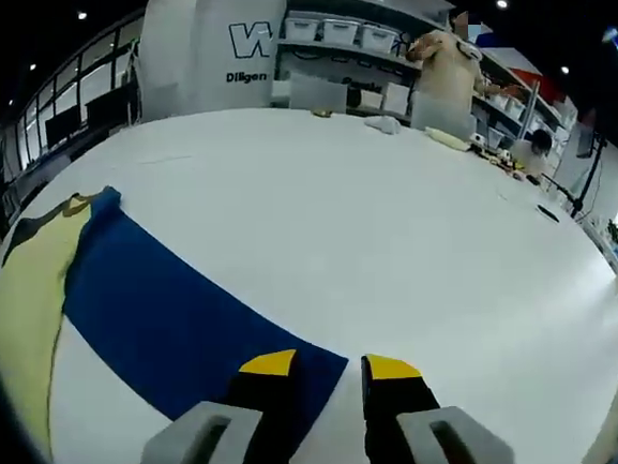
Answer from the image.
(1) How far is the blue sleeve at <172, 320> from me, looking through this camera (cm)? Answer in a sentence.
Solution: I'd estimate 13.4 centimetres.
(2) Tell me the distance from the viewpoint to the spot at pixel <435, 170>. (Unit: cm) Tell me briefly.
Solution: About 44.8 centimetres.
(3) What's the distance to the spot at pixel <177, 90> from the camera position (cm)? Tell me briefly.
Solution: Somewhere near 159.9 centimetres.
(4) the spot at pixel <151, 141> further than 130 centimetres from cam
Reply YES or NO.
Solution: NO
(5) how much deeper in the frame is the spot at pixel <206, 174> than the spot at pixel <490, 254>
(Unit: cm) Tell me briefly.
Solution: Looks like 9.4 centimetres.
